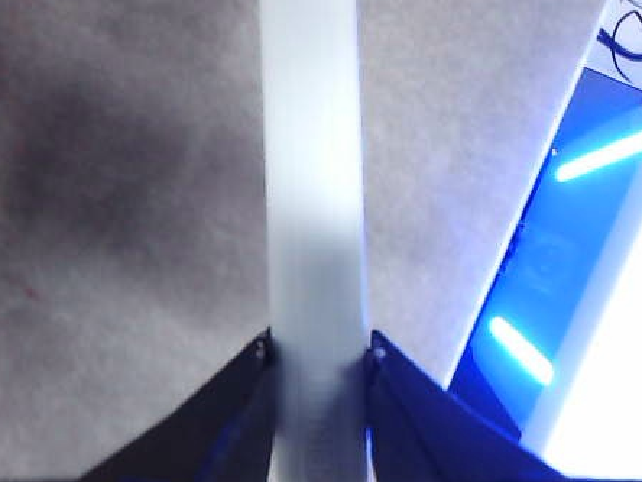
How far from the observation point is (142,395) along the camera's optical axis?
22.9cm

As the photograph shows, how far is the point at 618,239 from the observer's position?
0.801 feet

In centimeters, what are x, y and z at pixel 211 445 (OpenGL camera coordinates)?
(-1.5, -2.7, -8.8)

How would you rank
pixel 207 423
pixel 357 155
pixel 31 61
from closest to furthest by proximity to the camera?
pixel 207 423 → pixel 357 155 → pixel 31 61

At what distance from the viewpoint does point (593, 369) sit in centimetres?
23.8

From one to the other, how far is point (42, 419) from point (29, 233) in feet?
0.21

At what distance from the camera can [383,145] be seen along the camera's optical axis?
0.743 feet

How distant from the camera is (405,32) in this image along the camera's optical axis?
0.737 ft

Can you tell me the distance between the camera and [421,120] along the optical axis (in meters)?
0.23

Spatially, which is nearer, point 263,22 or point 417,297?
point 263,22

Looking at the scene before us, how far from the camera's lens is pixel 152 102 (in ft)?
0.74

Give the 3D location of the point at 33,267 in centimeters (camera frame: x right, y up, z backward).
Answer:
(-9.8, -0.9, -22.6)

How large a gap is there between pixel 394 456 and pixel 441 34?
0.16 metres

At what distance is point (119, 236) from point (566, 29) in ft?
0.56

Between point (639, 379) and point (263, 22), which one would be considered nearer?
point (263, 22)

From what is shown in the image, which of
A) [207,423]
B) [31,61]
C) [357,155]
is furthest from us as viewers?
[31,61]

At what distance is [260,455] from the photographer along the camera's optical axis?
115 mm

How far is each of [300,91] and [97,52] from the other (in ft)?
0.46

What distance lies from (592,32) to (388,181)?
87mm

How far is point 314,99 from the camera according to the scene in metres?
0.11

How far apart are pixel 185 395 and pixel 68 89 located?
11.3cm

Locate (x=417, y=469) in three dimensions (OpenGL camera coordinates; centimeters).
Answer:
(1.3, -3.1, -9.0)

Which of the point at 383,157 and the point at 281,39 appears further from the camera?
the point at 383,157
